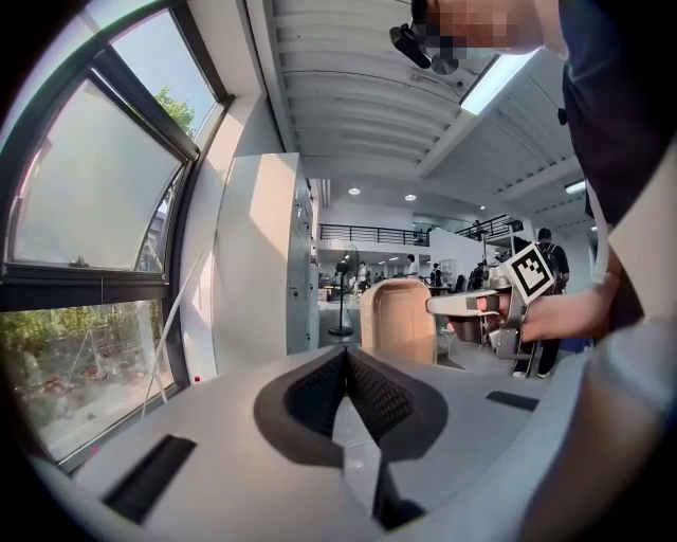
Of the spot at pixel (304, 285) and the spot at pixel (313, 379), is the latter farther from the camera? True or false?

false

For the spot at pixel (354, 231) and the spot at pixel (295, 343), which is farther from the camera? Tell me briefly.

Looks like the spot at pixel (354, 231).

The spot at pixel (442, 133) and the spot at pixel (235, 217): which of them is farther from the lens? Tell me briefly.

I'd go with the spot at pixel (442, 133).

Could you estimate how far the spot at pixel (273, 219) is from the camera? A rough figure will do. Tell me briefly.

758 mm or so.

